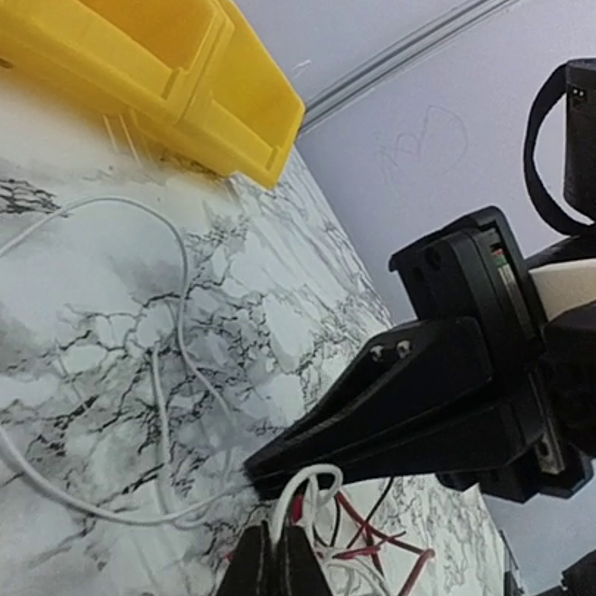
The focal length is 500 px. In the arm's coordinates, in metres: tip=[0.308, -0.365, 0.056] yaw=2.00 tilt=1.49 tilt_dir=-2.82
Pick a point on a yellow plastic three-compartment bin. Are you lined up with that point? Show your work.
Yellow plastic three-compartment bin: at (128, 46)
Where the gripper would land if lowered vertically: (274, 546)
Offset right in the picture ~ -0.101 m
Offset up in the picture ~ 0.175 m
Picture right, in the arm's axes = (cos(yaw), sin(yaw)) = (cos(2.00), sin(2.00)) = (-0.416, 0.909)
Picture up, in the arm's axes = (-sin(yaw), cos(yaw)) = (-0.909, -0.416)
Move = offset right * picture right + offset up * picture up = -0.101 * (-0.416, 0.909) + 0.175 * (-0.909, -0.416) = (-0.117, -0.165) m
New position = tip + move = (0.308, -0.365) + (-0.117, -0.165) = (0.191, -0.530) m
Distance to move = sqrt((-0.117)**2 + (-0.165)**2) = 0.202 m
Lined up (within 0.02 m)? 0.202 >= 0.02, so no
